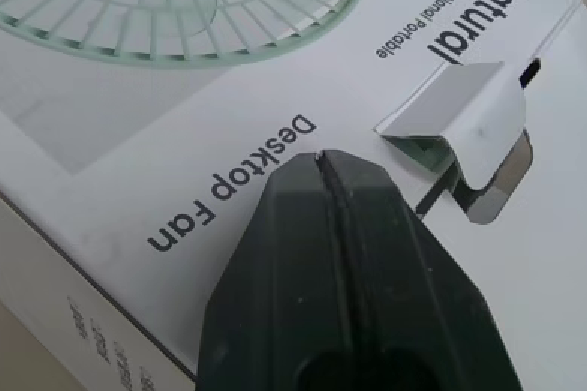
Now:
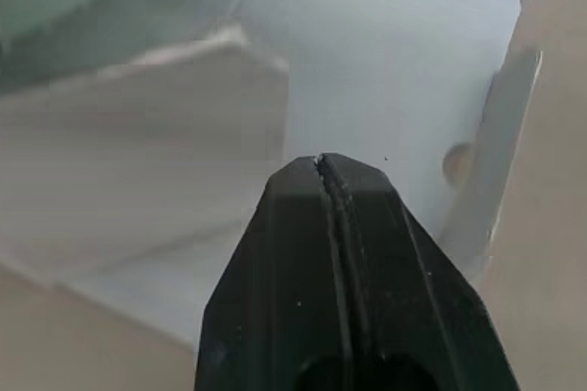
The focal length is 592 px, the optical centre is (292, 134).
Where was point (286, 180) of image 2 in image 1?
on the gripper
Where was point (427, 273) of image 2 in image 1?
on the gripper
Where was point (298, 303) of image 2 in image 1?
on the gripper
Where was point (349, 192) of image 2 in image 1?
on the gripper
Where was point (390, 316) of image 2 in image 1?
on the gripper
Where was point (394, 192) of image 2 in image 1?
on the gripper
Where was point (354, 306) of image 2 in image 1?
on the gripper
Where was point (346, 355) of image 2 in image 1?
on the gripper
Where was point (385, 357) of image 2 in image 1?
on the gripper
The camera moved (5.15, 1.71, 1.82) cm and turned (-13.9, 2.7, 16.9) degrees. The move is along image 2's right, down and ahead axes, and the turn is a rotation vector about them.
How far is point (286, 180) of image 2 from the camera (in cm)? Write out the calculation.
Match in image 1: it moves with the camera, so can't triangulate
Estimated depth ≈ 8.1 cm
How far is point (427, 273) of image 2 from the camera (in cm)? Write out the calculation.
Match in image 1: it moves with the camera, so can't triangulate
Estimated depth ≈ 6.6 cm
